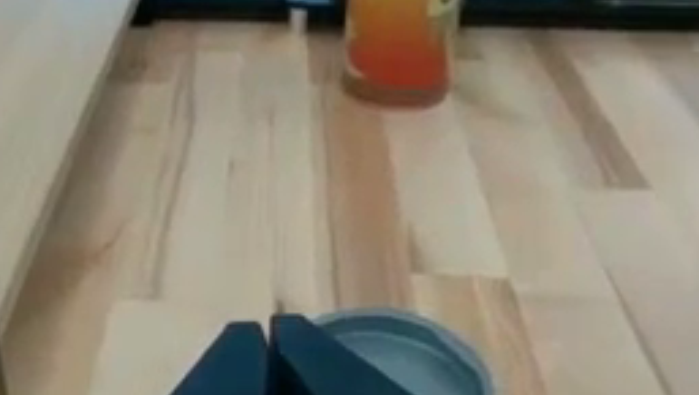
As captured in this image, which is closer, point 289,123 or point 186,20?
point 289,123

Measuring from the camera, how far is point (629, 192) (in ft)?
1.61

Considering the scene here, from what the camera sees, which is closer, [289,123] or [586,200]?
[586,200]

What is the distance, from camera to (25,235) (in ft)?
1.10

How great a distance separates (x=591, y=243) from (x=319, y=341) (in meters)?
0.36

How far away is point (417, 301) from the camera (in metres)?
0.40

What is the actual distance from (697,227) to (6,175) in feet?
1.09

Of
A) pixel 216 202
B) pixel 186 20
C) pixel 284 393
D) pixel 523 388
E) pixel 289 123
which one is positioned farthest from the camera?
pixel 186 20

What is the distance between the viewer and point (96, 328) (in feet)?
1.18

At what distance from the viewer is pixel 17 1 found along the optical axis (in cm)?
53.8

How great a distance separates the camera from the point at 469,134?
1.733 ft

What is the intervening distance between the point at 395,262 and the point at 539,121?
0.17 meters

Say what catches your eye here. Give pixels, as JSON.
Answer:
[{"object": "can", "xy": [406, 360]}]

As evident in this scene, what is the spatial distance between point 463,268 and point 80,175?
0.20 meters

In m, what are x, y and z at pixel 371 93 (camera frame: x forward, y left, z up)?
(0.548, -0.010, 0.062)

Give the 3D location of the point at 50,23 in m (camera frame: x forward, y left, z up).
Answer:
(0.512, 0.181, 0.106)

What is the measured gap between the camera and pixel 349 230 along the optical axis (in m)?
0.44

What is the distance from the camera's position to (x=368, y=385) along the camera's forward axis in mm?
86
